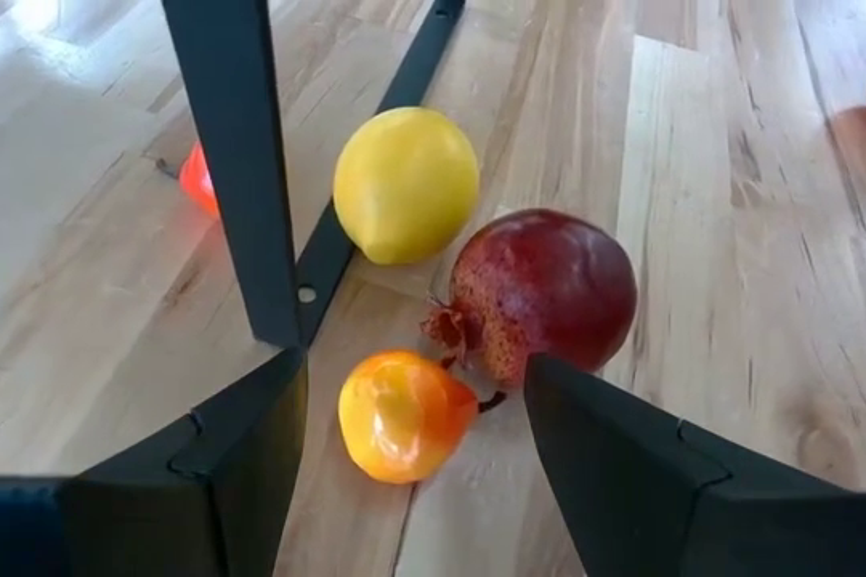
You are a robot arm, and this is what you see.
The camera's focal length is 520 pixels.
To have a horizontal scan of the image reach the yellow lemon at (406, 178) before the pomegranate at (541, 297), should it begin at the right or left edge?
A: right B: left
-> B
Suppose the pomegranate at (541, 297) and the small orange fruit at (406, 407) swapped positions. From the camera's view, which side of the pomegranate at (541, 297) would the small orange fruit at (406, 407) sit on, right or left?
A: right B: left
-> A
